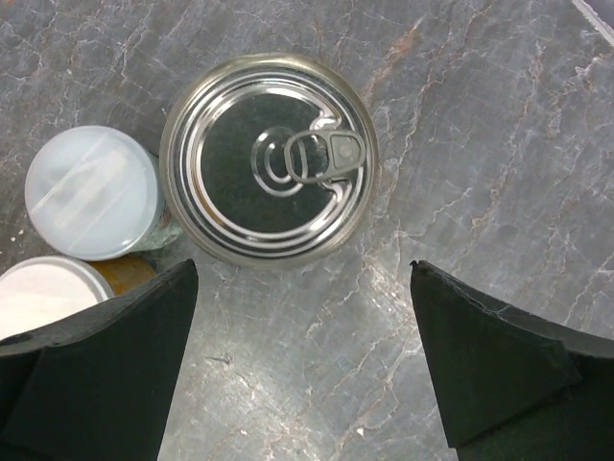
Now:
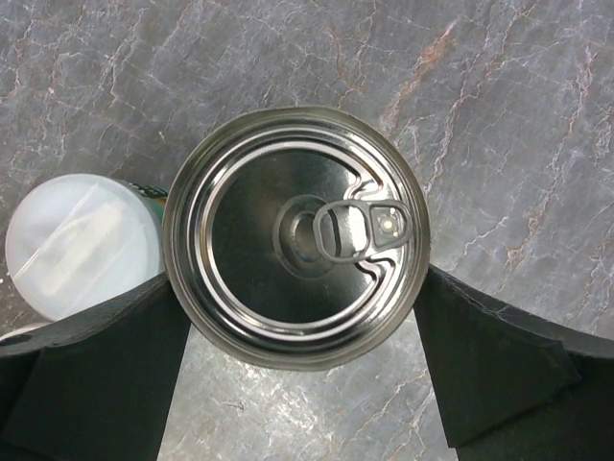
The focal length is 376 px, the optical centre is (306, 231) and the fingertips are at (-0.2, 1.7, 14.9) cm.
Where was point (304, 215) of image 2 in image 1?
[277, 144]
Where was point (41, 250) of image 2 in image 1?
[55, 188]
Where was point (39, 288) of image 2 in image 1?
[52, 222]
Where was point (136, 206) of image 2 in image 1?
[139, 152]
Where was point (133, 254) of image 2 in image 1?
[134, 194]
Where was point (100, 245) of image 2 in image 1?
[106, 186]
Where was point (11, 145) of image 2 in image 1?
[30, 118]
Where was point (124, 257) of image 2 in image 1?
[126, 197]
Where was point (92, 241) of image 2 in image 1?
[99, 183]
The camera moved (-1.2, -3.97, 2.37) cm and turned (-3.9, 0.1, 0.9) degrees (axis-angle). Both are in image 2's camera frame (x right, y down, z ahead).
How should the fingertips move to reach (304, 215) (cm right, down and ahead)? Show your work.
Match in image 1: (277, 144)
Lens distortion: small
Without the rotation = (277, 144) rotated by (3.9, -0.1, -0.9) degrees = (274, 117)
Parallax in y = 117 - 215 = -98 px
Pixels from centre = 117 - 231 = -114 px
Depth = (focal length · move down - pixels from centre · move ahead) / parallax = (376 · (-3.97) - (-114) · 2.37) / (-98) = (-1492.72 - (-270.18)) / (-98) = -1222.54 / (-98) = 12.5 cm
Right of the camera = (x - centre x) · depth / focal length = (304 - 306) · 12.5 / 376 = -0.1 cm
Down from the camera = (y - centre y) · depth / focal length = (215 - 231) · 12.5 / 376 = -0.5 cm
Offset = (right, down, depth) - fingertips = (-0.1, -0.5, 12.5) - (-0.2, 1.7, 14.9) = (0.1, -2.2, -2.4) cm
Between the fingers? no
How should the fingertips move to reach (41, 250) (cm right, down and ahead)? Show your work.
Match in image 1: (55, 188)
Lens distortion: small
Without the rotation = (55, 188) rotated by (3.9, -0.1, -0.9) degrees = (51, 166)
Parallax in y = 166 - 250 = -84 px
Pixels from centre = 166 - 231 = -65 px
Depth = (focal length · move down - pixels from centre · move ahead) / parallax = (376 · (-3.97) - (-65) · 2.37) / (-84) = (-1492.72 - (-154.05)) / (-84) = -1338.67 / (-84) = 15.9 cm
Right of the camera = (x - centre x) · depth / focal length = (41 - 306) · 15.9 / 376 = -11.2 cm
Down from the camera = (y - centre y) · depth / focal length = (250 - 231) · 15.9 / 376 = 0.8 cm
Offset = (right, down, depth) - fingertips = (-11.2, 0.8, 15.9) - (-0.2, 1.7, 14.9) = (-11.0, -0.9, 1.0) cm
Between the fingers? no
